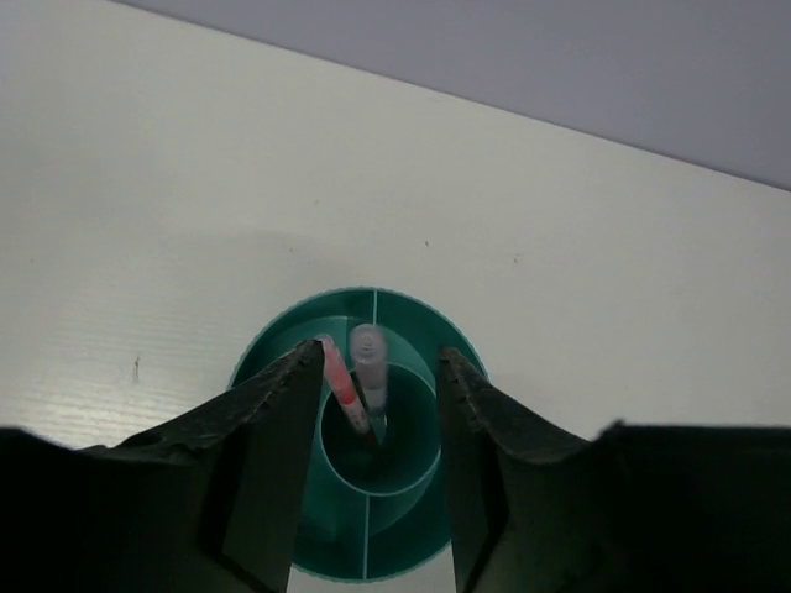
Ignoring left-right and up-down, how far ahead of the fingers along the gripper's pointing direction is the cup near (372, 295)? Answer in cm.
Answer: 9.1 cm
